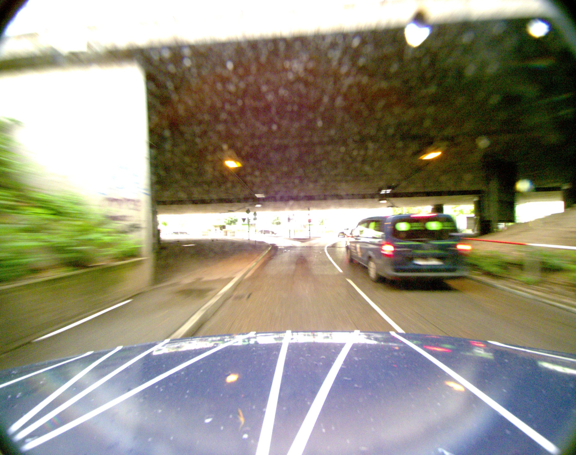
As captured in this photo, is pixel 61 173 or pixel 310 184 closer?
pixel 61 173

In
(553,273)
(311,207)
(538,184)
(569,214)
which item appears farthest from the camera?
(311,207)

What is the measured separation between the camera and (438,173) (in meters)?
10.9

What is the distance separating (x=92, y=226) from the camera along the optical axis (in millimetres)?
3849

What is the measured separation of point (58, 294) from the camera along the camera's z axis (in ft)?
9.61

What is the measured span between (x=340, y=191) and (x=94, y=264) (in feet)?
47.1

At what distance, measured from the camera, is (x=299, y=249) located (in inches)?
608

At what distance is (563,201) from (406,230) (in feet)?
70.0

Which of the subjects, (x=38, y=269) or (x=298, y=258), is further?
(x=298, y=258)

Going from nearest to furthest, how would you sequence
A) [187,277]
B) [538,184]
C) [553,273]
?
[553,273] < [187,277] < [538,184]

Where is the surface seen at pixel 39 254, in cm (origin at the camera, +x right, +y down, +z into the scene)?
(-423, 41, 343)

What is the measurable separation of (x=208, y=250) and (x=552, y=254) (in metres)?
15.7

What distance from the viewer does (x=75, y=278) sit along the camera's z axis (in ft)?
11.2

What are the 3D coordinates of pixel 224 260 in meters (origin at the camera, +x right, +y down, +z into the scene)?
(-3.20, 1.52, 10.02)

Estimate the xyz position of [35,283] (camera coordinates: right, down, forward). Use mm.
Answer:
(-3706, 785, 2950)

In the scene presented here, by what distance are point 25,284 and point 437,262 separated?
23.6 feet

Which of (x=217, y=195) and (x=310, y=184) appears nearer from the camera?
(x=310, y=184)

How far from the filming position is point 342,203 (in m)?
24.3

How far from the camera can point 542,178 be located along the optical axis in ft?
41.8

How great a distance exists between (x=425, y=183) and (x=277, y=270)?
11.8 meters

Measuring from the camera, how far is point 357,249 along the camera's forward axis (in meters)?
6.97

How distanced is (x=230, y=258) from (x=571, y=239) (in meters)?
11.6

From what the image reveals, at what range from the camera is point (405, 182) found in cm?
1275
